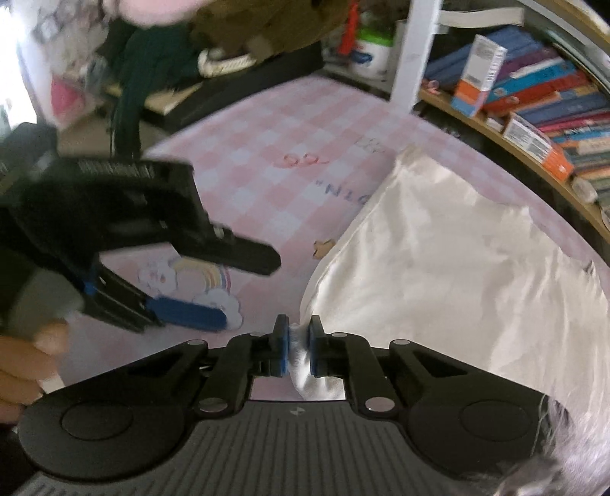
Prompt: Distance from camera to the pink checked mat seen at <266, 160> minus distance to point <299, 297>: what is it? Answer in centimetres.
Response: 8.7

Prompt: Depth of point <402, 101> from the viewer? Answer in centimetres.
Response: 41.4

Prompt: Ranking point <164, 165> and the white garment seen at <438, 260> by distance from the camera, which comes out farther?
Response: white garment seen at <438, 260>

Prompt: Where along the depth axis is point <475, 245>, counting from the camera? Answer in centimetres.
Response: 25.8

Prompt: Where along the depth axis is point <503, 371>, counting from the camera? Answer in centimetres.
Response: 18.3

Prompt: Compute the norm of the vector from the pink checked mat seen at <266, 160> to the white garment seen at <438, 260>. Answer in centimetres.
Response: 20.8

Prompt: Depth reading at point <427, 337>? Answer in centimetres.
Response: 20.1

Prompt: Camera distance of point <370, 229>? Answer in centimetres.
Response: 25.7

